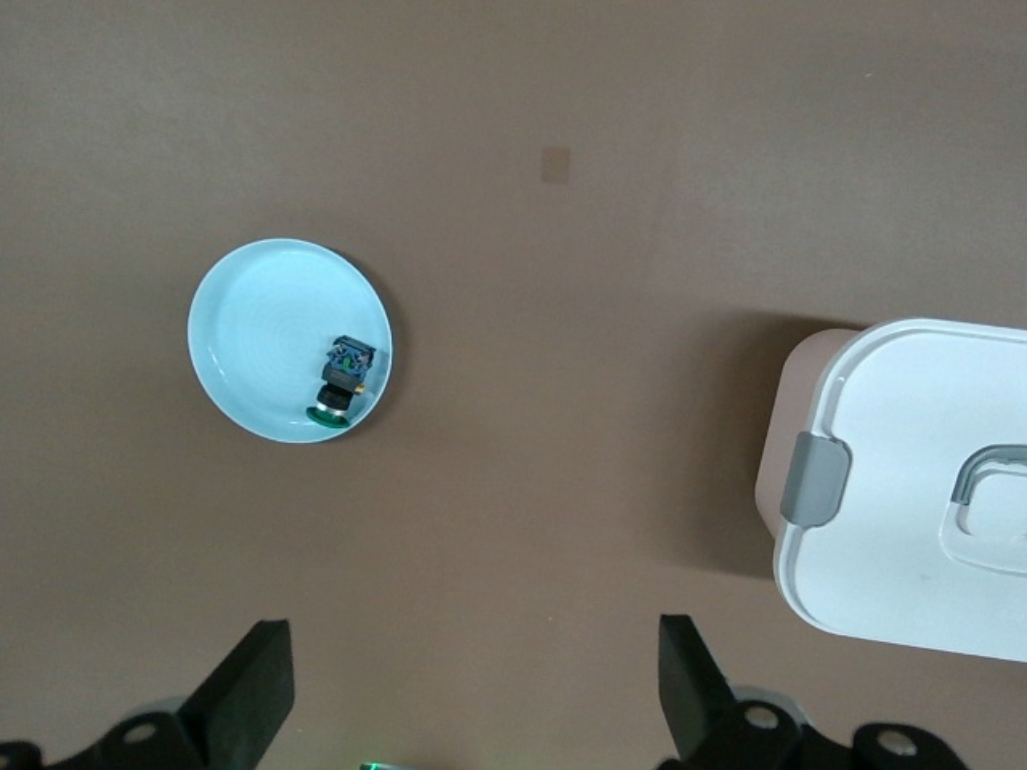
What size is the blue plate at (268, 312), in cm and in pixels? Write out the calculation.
Real span ~ 18.4 cm
Opposite edges: (215, 265), (365, 415)
Span in the image = sqrt((365 - 215)**2 + (415 - 265)**2) = 212 px
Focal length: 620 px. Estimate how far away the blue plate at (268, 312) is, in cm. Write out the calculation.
Depth = focal length * real span / span in the image = 620 * 18.4 / 212 = 53.8 cm
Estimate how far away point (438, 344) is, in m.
0.57
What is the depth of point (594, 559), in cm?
61.2
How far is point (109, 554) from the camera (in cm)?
62.9
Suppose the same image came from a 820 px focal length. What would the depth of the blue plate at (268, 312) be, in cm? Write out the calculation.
Depth = focal length * real span / span in the image = 820 * 18.4 / 212 = 71.2 cm
